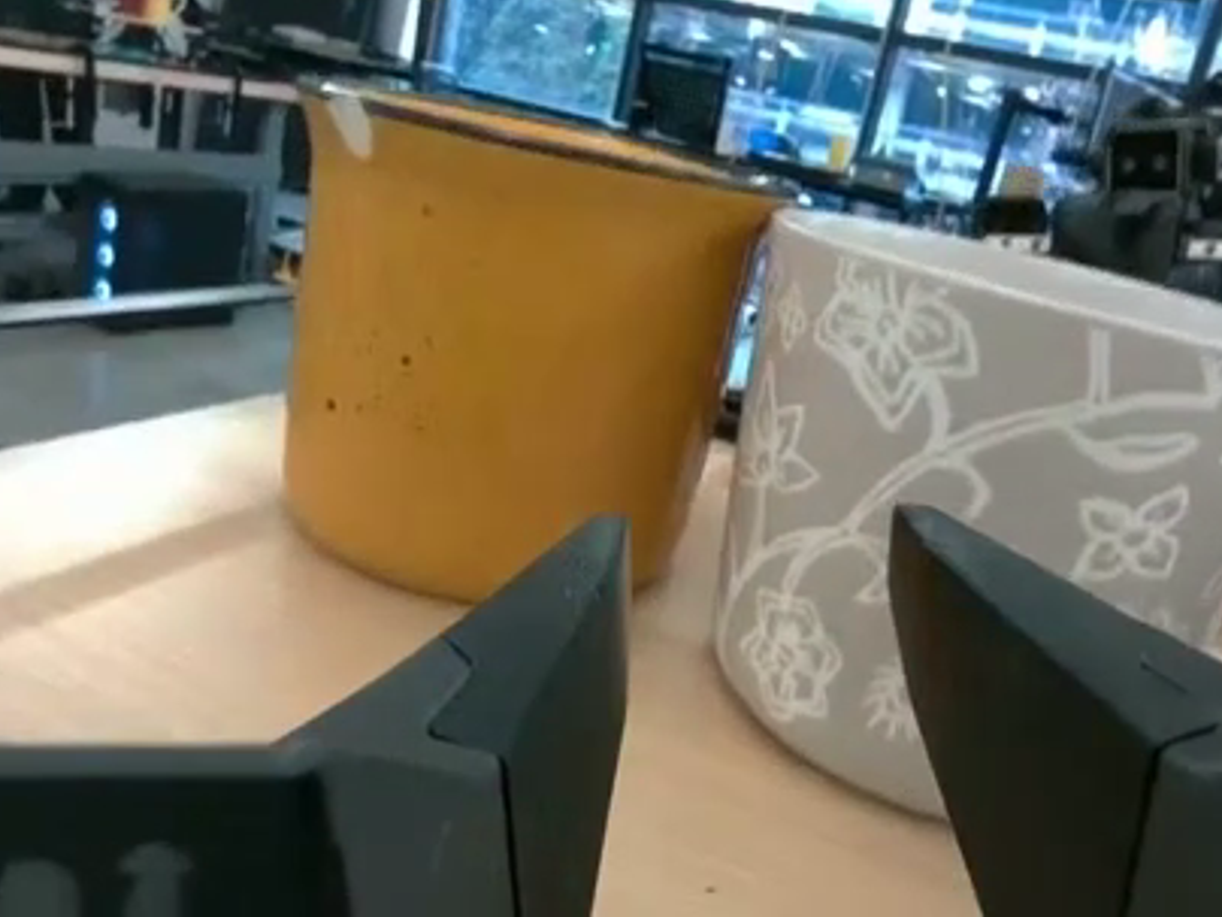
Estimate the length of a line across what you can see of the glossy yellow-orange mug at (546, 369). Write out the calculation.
Physical size ~ 9.3 cm
Opposite edges: (298, 317), (718, 405)
Size in the image = sqrt((718 - 298)**2 + (405 - 317)**2) = 429 px
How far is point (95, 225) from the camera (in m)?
3.18
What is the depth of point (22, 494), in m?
0.21
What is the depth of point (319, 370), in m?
0.21
